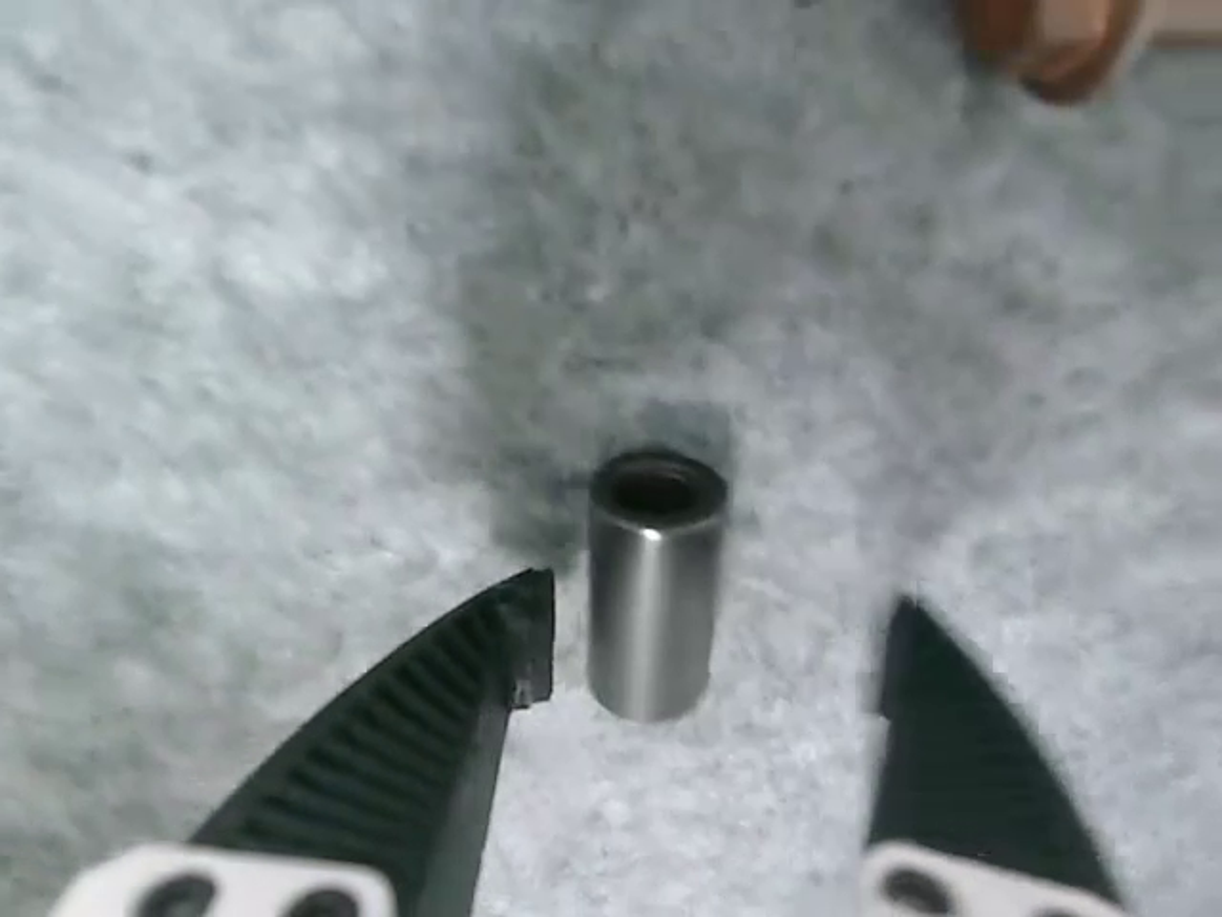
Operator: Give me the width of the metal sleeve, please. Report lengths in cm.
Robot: Approx. 1.7 centimetres.
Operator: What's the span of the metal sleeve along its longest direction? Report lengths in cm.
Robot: Approx. 4.0 centimetres.
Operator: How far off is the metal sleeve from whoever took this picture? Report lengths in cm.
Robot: Approx. 10.8 centimetres.
